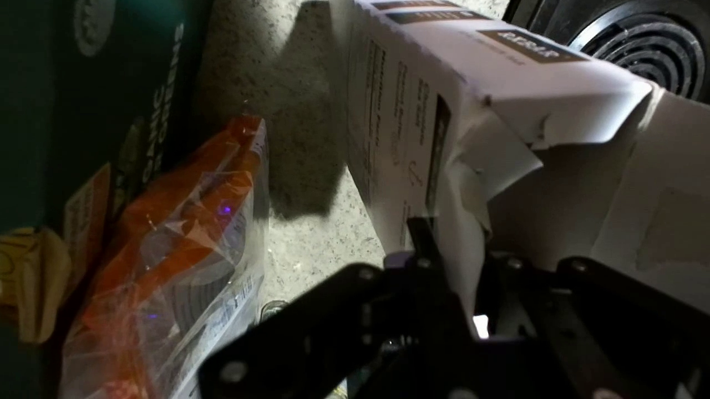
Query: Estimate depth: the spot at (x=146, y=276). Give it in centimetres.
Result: It's 23.5 cm away.
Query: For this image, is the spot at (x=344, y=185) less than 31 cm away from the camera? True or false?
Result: False
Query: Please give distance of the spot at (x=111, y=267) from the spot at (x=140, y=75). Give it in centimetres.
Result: Roughly 11.6 cm in a straight line.
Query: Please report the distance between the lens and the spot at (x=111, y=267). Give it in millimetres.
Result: The camera is 220 mm from the spot at (x=111, y=267).
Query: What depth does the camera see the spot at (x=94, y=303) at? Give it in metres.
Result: That's 0.200 m.
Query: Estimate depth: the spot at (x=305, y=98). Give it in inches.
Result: Estimated at 18.1 in.
